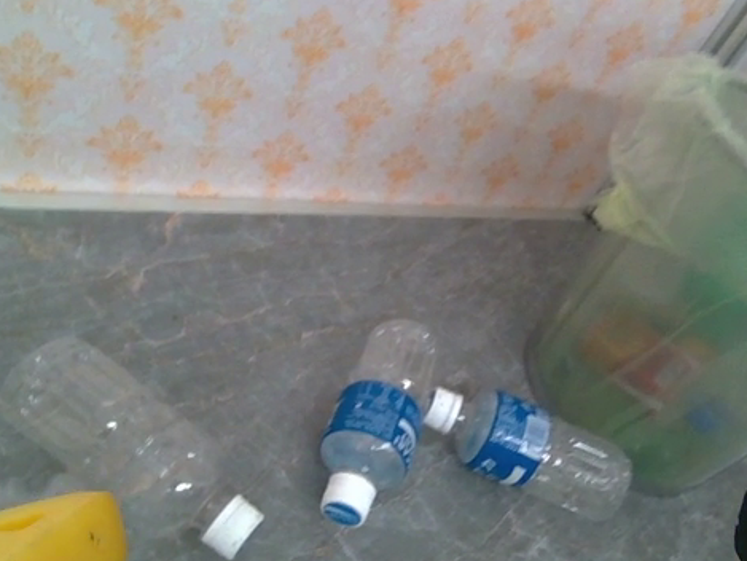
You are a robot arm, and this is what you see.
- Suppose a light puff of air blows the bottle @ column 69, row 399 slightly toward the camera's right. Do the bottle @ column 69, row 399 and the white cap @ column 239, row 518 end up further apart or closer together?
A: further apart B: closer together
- B
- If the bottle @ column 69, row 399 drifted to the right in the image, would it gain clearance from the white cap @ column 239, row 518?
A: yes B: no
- B
